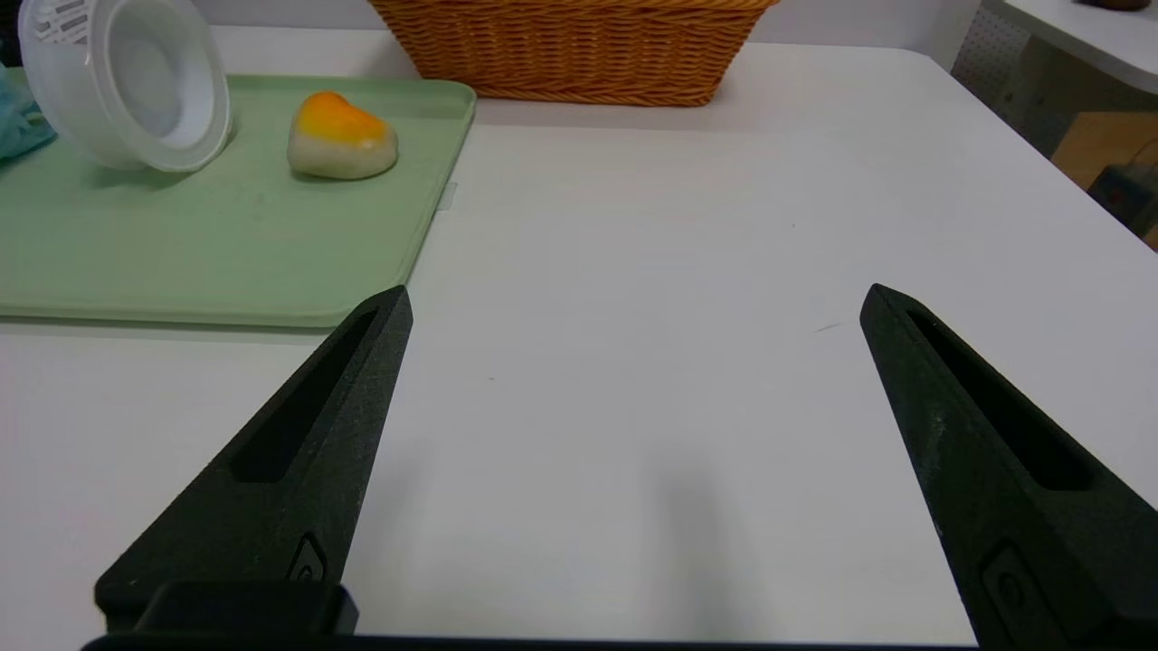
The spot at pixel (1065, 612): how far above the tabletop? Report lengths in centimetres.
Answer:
Measured up from the tabletop, the spot at pixel (1065, 612) is at 11.6 cm.
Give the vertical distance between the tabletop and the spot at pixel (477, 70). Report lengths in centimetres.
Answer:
Measured up from the tabletop, the spot at pixel (477, 70) is at 2.3 cm.
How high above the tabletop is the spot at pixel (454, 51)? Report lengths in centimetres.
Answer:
Measured up from the tabletop, the spot at pixel (454, 51) is at 3.6 cm.
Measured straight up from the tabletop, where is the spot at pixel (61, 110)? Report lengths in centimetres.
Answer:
Relative to the tabletop, the height of the spot at pixel (61, 110) is 5.5 cm.
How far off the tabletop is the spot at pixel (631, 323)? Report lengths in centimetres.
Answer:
Measured up from the tabletop, the spot at pixel (631, 323) is at 0.0 cm.
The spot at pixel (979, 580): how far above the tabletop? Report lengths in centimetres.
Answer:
The spot at pixel (979, 580) is 10.4 cm above the tabletop.
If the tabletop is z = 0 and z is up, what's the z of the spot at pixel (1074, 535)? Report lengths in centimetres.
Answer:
Relative to the tabletop, the height of the spot at pixel (1074, 535) is 12.2 cm.
